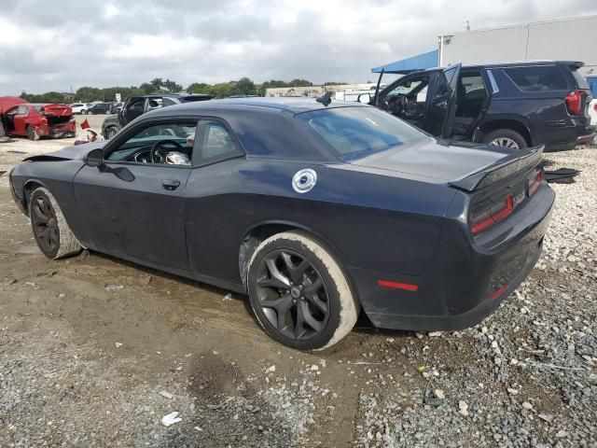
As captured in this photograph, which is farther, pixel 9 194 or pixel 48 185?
pixel 9 194

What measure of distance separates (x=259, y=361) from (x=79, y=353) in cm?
116

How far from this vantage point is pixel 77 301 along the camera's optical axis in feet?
12.4

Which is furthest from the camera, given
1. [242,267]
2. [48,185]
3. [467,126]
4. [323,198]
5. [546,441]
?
[467,126]

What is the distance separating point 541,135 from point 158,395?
707 centimetres

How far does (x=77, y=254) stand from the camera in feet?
15.5

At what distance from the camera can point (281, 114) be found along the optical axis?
3086 mm

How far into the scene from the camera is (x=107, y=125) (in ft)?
48.6

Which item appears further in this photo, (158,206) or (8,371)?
(158,206)

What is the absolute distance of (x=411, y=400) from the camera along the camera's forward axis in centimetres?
244

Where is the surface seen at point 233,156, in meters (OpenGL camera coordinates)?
(-0.42, 0.44, -3.10)

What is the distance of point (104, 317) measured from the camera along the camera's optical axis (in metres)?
3.49

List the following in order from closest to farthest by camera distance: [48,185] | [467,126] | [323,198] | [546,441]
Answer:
[546,441] < [323,198] < [48,185] < [467,126]

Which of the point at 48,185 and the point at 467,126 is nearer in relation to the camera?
the point at 48,185

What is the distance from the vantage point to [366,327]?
318cm

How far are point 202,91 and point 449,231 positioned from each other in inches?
2073

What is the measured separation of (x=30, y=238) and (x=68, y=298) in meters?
2.13

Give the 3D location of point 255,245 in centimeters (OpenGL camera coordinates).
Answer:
(-28, -13, -308)

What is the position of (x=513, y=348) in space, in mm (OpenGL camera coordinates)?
(1273, -737, -2834)

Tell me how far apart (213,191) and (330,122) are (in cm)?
91

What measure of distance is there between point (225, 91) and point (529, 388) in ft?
135

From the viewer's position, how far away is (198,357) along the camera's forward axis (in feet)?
9.65

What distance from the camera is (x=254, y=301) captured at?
3.03 metres
